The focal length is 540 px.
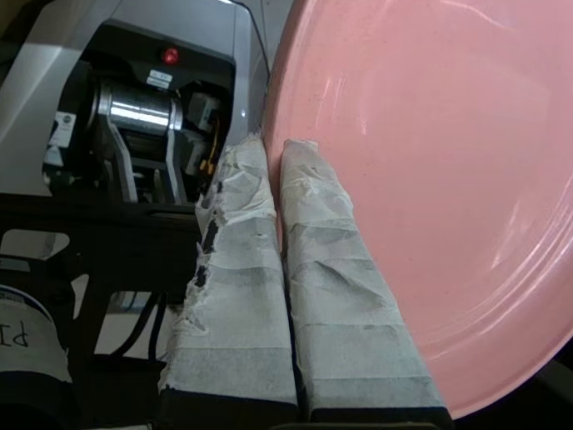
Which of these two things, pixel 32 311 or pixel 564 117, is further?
pixel 32 311

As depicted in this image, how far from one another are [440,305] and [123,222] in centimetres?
16.6

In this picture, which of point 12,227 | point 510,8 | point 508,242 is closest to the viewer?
point 510,8

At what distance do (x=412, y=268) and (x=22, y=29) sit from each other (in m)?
0.864

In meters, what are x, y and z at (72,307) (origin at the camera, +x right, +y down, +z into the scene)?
(-0.112, 0.048, 0.275)

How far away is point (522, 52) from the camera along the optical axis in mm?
192

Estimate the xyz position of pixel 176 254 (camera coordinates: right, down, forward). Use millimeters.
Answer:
(-63, 22, 306)

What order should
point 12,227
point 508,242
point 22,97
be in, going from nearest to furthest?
point 508,242
point 12,227
point 22,97

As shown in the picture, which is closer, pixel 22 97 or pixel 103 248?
pixel 103 248

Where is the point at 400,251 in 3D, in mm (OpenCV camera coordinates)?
(39, 12, 193)

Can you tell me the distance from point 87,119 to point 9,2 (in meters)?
0.295

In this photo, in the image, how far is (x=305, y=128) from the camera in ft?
0.501

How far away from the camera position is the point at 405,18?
164 millimetres

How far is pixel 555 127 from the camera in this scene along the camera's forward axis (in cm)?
21.0

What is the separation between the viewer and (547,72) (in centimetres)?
20.0

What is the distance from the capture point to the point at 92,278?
286 millimetres

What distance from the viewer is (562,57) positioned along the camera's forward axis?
20.0 cm

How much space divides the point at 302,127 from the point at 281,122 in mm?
14

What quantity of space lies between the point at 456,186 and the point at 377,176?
36 millimetres

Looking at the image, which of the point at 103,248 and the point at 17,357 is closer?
the point at 17,357

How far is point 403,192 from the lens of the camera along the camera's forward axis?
187 mm

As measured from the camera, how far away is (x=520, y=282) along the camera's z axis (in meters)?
0.222

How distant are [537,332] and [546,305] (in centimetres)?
1.1
